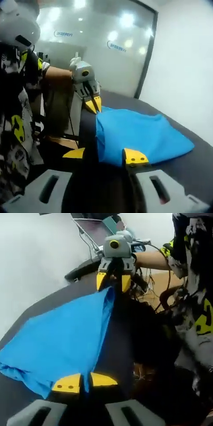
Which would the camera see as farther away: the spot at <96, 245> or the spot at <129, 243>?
Farther: the spot at <96, 245>
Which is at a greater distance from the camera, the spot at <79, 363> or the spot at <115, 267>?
The farther one is the spot at <115, 267>.
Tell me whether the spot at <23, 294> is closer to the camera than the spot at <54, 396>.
no
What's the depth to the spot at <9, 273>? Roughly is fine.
I'd estimate 50 centimeters.
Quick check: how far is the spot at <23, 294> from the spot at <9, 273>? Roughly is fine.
The distance is about 22 centimeters.
